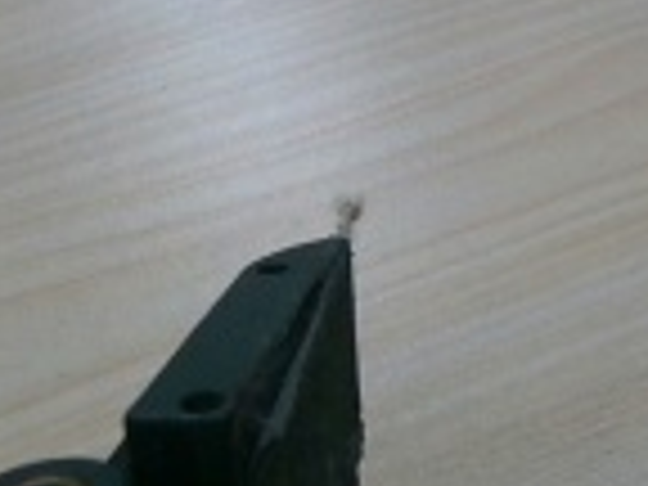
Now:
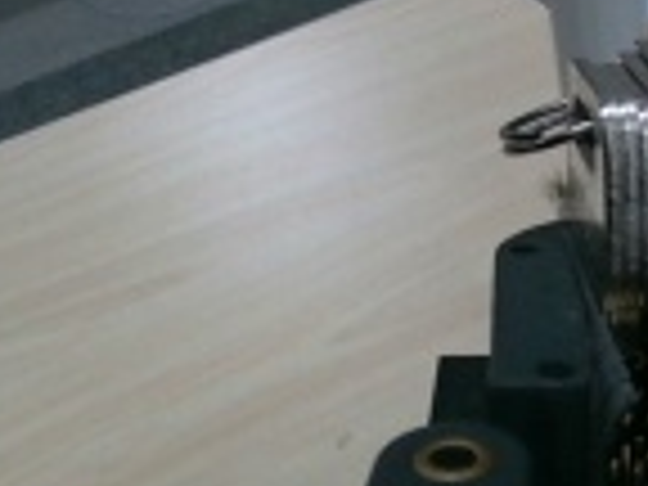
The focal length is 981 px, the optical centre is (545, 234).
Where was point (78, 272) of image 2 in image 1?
out of view
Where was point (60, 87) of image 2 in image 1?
hidden
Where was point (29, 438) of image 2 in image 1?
out of view
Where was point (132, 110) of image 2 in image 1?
out of view
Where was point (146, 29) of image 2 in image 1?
out of view
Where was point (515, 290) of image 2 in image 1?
on the gripper
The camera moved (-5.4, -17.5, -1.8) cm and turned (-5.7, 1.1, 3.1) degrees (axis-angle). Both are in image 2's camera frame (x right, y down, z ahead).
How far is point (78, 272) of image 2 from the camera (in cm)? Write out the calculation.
In image 1: out of view, so can't triangulate
Depth ≈ 34.1 cm
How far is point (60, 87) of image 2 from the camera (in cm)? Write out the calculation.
In image 1: hidden, so can't triangulate
Depth ≈ 132.6 cm
